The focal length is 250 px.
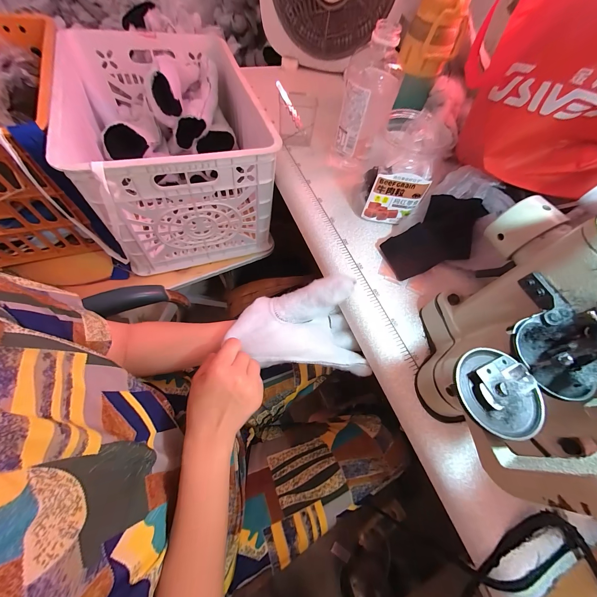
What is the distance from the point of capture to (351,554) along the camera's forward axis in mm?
776

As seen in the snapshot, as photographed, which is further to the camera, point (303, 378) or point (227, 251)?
point (227, 251)

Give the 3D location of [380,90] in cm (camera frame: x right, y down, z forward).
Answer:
(12.8, -32.6, 39.4)

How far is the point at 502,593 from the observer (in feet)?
0.800

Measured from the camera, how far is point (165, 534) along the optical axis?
0.247m

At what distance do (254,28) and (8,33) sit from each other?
0.650 metres

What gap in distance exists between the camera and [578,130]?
0.298m

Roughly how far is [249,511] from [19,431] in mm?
310

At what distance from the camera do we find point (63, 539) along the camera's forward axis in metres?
0.176

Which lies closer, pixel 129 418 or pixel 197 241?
pixel 129 418

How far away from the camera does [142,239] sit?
19.92 inches

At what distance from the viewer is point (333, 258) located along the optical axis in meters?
0.401

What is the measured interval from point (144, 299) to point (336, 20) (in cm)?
76.2

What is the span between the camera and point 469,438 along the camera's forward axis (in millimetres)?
289

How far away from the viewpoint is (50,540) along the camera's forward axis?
0.170 meters

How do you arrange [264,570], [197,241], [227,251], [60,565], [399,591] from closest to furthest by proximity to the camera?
[60,565] → [264,570] → [197,241] → [227,251] → [399,591]

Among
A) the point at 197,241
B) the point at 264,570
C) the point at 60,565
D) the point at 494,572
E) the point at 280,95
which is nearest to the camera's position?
the point at 60,565

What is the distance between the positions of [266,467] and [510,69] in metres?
0.656

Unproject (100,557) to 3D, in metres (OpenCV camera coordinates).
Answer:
(-0.148, 0.193, 0.188)

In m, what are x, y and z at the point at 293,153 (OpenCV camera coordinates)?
(-0.010, -0.295, 0.513)

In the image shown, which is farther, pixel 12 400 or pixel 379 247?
pixel 379 247

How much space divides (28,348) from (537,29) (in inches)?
24.40

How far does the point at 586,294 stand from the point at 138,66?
0.913 metres
